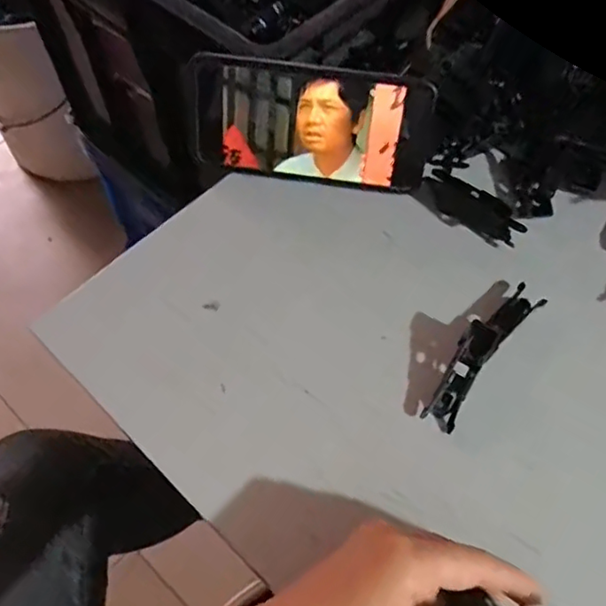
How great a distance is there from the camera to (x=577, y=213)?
429 mm

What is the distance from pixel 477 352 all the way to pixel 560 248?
0.112m

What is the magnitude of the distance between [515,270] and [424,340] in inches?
3.24

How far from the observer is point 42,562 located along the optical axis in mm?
440

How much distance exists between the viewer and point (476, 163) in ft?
1.485

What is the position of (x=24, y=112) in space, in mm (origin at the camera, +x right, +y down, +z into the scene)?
(-520, -356, 1112)

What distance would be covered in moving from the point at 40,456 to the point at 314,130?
13.10 inches

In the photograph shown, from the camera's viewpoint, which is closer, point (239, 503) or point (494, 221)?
point (239, 503)

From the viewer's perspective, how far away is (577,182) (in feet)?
1.457

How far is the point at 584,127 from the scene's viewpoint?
43.7 cm

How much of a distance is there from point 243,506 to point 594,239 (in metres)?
0.296

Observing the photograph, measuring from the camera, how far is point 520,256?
407 mm

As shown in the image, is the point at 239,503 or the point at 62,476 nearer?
the point at 239,503

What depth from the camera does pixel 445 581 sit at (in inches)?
10.29

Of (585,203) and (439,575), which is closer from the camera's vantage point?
(439,575)

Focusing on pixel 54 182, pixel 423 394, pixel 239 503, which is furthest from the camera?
pixel 54 182

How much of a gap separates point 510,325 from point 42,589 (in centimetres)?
38.5

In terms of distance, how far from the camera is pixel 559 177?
0.449 m

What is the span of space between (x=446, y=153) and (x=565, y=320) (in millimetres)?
159

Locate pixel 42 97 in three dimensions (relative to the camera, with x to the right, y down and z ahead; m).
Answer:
(-0.483, -0.382, 1.106)

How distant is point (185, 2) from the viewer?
56.3 cm

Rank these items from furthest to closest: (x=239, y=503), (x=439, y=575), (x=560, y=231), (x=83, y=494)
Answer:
(x=83, y=494), (x=560, y=231), (x=239, y=503), (x=439, y=575)

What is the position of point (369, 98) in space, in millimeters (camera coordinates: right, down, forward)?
(45, -137, 400)
